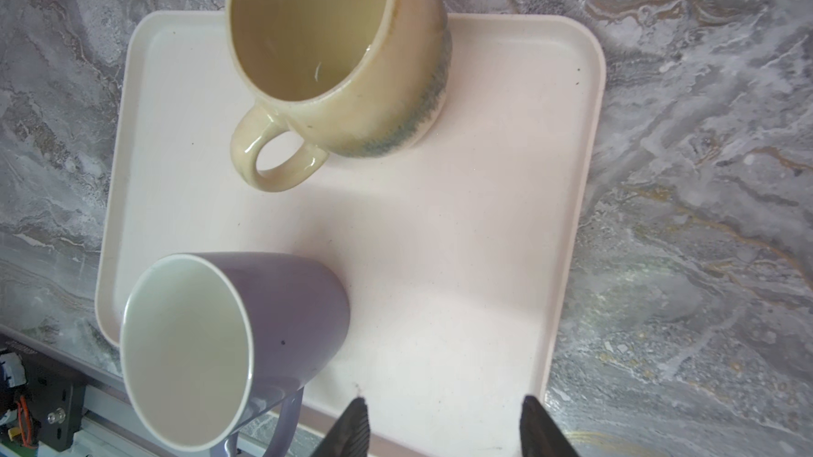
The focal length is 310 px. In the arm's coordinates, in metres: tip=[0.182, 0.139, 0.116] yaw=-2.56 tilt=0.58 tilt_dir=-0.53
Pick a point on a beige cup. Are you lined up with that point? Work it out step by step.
Beige cup: pixel (352, 111)
Spot straight below the gripper: (484, 332)
Gap right in the picture: about -0.044 m
Gap up in the picture: about 0.103 m
Picture right, in the arm's axes = (cos(yaw), sin(yaw)) = (cos(-2.56), sin(-2.56)) = (-0.836, -0.549)
Picture up, in the arm's axes = (-sin(yaw), cos(yaw)) = (0.549, -0.836)
Move = gap right * picture right + gap up * picture up = -0.044 * (-0.836, -0.549) + 0.103 * (0.549, -0.836) = (0.093, -0.062) m
Target = tip + move = (0.182, 0.139) + (0.093, -0.062) = (0.275, 0.077) m
Length of the move = sqrt(0.093^2 + (-0.062)^2) = 0.112 m
Lined up (within 0.02 m)? 0.112 >= 0.02, so no
